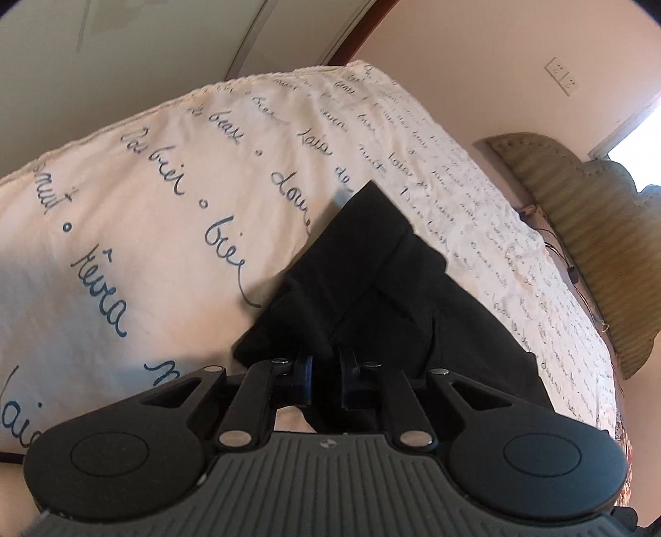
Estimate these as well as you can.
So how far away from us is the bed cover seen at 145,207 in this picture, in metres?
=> 0.129
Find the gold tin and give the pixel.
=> Not in view
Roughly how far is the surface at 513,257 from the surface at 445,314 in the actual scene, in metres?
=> 0.307
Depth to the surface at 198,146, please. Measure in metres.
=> 0.168
